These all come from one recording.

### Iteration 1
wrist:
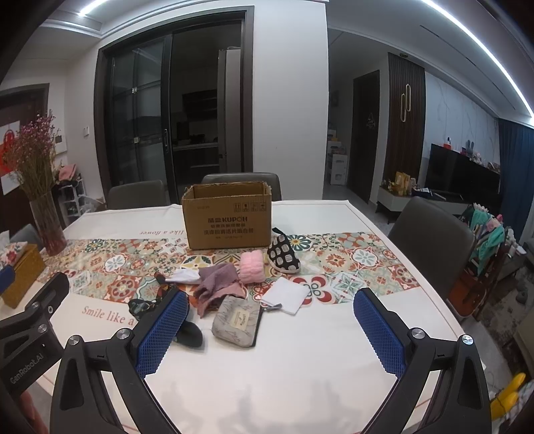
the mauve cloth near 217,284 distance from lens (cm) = 40.8

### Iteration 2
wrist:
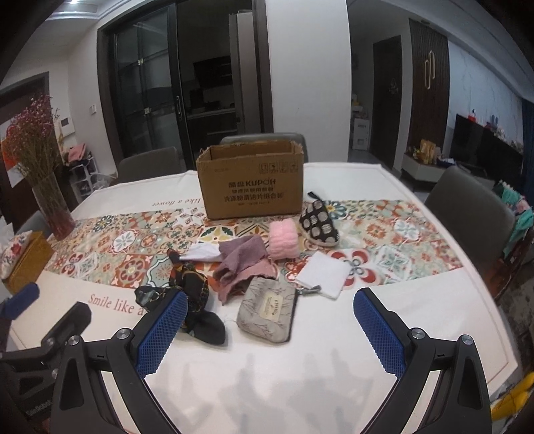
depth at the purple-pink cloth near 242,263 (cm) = 34.5

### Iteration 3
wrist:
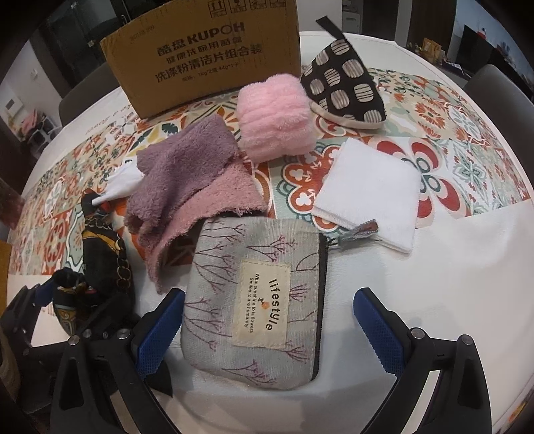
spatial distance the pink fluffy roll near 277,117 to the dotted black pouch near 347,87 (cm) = 8.6

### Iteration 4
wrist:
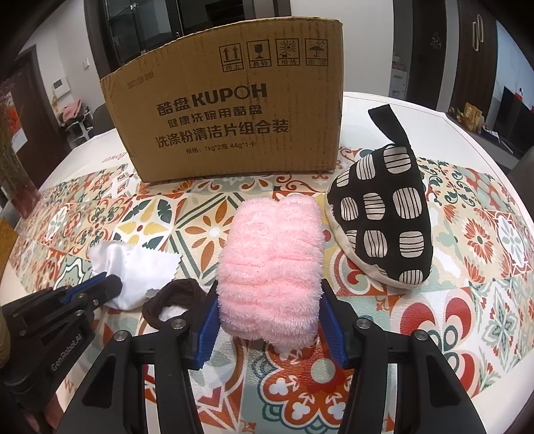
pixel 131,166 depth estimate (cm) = 28.2
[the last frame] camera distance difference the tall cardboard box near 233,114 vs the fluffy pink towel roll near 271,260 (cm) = 5.8

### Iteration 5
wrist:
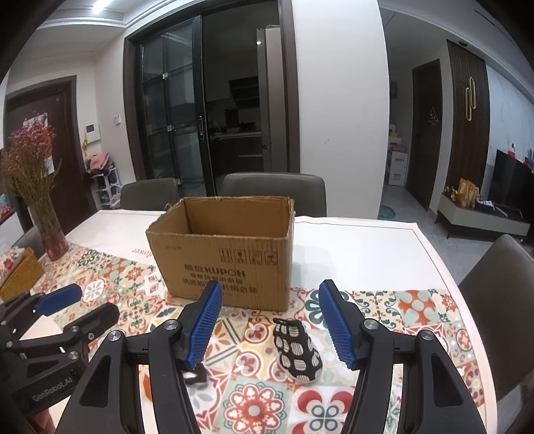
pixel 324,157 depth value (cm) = 127.4
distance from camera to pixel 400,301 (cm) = 32.2

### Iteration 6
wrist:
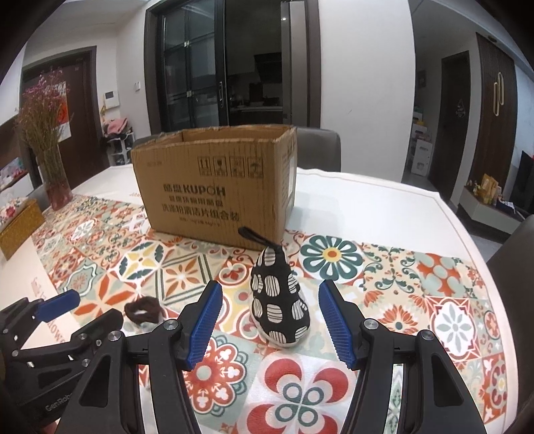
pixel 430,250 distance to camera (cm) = 27.2
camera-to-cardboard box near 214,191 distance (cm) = 24.6
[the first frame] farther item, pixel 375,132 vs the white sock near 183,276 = pixel 375,132
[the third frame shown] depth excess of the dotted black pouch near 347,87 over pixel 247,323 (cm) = 4.4
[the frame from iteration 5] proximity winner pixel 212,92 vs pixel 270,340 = pixel 270,340
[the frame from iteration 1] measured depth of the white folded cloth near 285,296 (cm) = 41.3
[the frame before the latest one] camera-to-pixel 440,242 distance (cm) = 162.2
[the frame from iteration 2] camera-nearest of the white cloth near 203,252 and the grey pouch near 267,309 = grey pouch
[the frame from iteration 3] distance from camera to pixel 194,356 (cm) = 8.5
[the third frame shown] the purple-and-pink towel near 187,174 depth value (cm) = 13.3
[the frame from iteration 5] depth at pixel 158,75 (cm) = 122.0
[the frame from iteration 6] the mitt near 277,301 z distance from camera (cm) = 16.3
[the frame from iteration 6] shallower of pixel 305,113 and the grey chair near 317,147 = grey chair near 317,147
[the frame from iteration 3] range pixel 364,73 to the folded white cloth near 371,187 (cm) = 10.5
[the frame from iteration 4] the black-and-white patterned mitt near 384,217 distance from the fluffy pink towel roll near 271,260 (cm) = 7.2
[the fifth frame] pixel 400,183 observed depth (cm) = 299.6
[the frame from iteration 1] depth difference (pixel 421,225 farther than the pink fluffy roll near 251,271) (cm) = 16.4
